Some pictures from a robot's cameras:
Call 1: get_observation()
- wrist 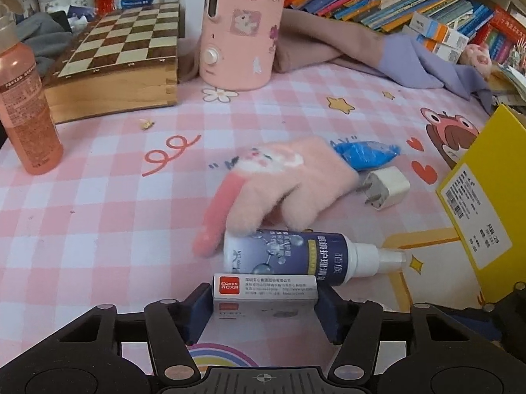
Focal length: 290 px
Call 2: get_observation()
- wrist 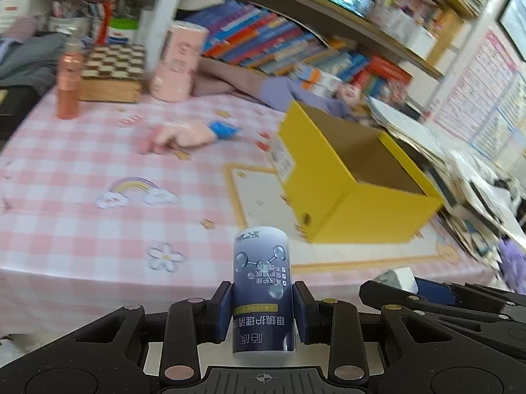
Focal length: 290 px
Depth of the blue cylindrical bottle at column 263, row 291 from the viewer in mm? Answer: 129 mm.
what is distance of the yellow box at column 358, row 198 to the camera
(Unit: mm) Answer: 350 mm.
